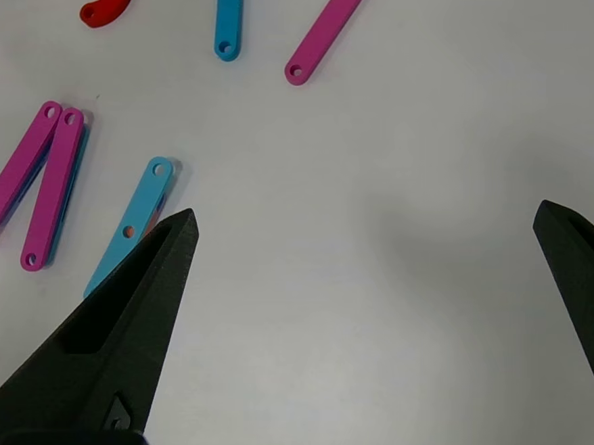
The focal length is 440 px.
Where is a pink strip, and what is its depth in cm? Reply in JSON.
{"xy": [69, 130], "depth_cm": 33.7}
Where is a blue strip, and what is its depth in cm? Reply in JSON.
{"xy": [147, 199], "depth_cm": 31.7}
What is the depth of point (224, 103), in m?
0.331
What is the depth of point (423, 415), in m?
0.272
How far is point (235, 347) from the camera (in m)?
0.301
